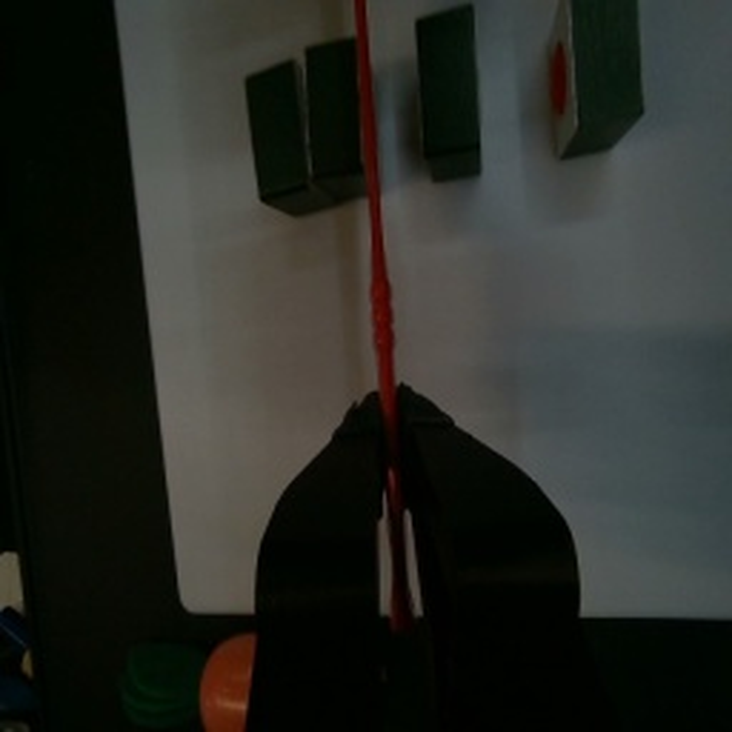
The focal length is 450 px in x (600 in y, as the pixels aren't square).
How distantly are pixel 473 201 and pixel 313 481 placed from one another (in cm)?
12.7

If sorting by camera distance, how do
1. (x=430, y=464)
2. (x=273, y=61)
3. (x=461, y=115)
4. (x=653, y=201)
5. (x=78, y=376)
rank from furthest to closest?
(x=78, y=376), (x=273, y=61), (x=653, y=201), (x=461, y=115), (x=430, y=464)

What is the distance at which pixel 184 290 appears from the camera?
0.216m

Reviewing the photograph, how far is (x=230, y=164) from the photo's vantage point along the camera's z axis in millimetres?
204

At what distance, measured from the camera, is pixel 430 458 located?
96 mm

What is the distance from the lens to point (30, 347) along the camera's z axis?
24.0cm

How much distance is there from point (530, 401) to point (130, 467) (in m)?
0.201

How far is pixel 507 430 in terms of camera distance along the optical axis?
0.190 meters

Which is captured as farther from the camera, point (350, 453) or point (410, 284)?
point (410, 284)

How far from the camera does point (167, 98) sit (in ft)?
0.682

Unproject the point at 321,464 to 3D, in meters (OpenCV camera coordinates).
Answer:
(-0.010, 0.016, 0.096)

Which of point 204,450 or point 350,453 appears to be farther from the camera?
point 204,450

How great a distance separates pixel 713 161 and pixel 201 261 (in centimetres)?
21.3

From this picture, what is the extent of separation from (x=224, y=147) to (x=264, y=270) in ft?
0.151

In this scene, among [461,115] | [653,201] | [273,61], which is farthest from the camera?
[273,61]

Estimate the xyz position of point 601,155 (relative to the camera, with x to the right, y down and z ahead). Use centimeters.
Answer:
(9.0, -6.1, 17.1)

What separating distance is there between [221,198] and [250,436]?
0.278ft

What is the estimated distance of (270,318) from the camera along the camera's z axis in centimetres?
20.8

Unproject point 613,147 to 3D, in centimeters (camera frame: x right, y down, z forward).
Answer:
(9.1, -6.1, 16.5)

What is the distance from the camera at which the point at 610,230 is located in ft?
0.568

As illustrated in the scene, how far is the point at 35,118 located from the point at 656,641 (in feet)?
1.127

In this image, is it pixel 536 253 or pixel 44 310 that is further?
pixel 44 310

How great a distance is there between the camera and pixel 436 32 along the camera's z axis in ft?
0.475
